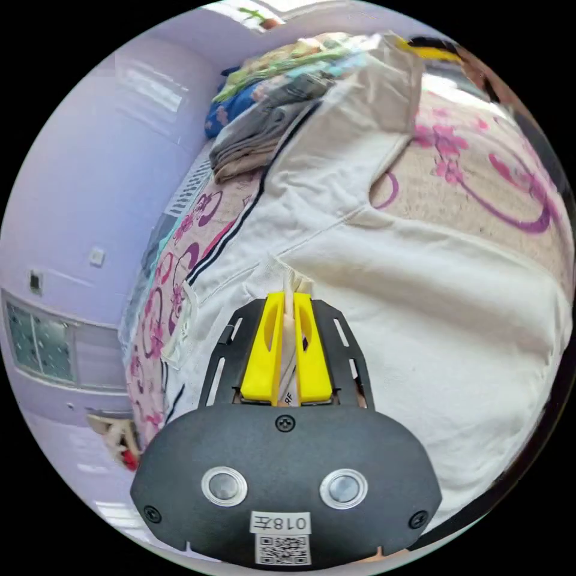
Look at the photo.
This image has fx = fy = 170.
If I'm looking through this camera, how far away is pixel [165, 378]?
Roughly 34.6 centimeters
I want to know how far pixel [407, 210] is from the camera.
Roughly 16.6 centimeters
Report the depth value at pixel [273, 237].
Roughly 26.0 centimeters
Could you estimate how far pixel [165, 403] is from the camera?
Roughly 33.0 centimeters
